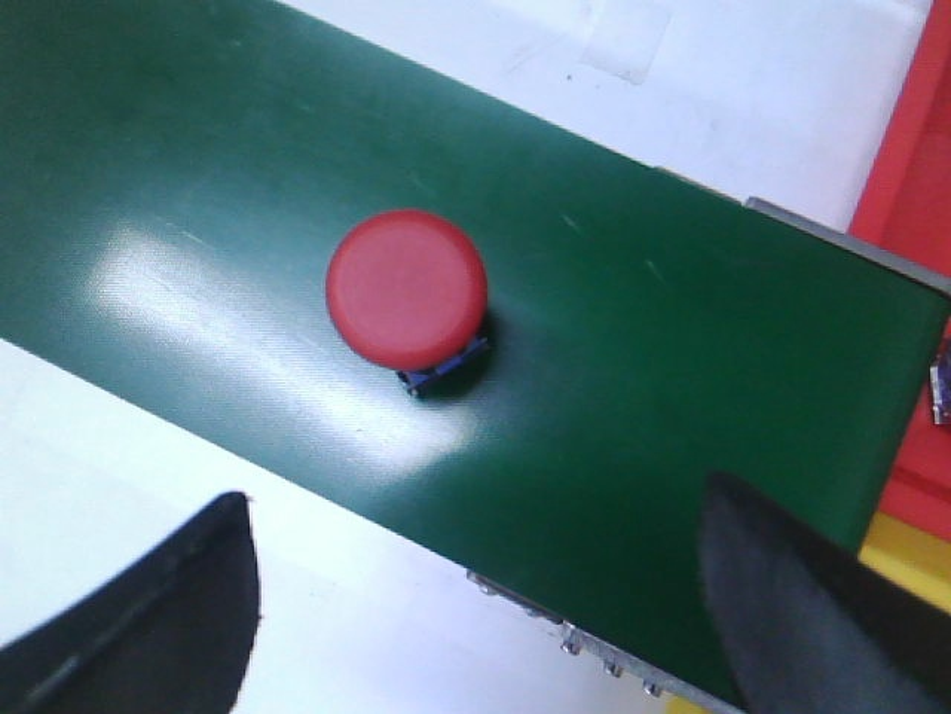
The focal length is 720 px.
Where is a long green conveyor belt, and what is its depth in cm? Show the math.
Location: (196, 148)
Edges: (329, 497), (504, 106)
Apparent size = √((504 − 329)² + (497 − 106)²) = 428 px
True size ≈ 14.7 cm
Distance from the camera = focal length × true size ÷ apparent size = 720 × 14.7 ÷ 428 = 24.7 cm
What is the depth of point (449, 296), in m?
0.169
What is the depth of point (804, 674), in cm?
8.5
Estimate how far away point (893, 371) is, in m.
0.243
